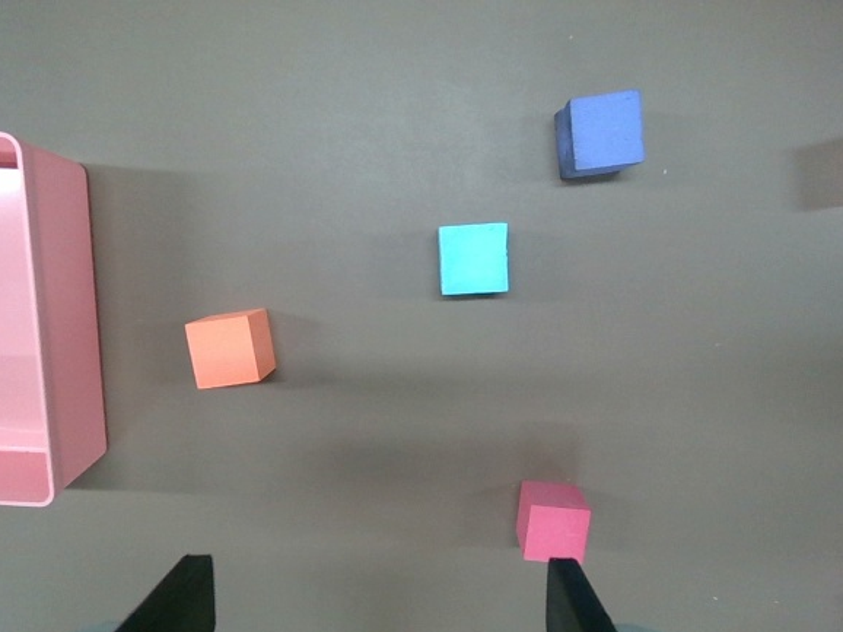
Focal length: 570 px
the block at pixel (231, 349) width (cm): 7.7
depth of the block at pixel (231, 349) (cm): 51.8
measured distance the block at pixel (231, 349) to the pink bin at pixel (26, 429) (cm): 27.0
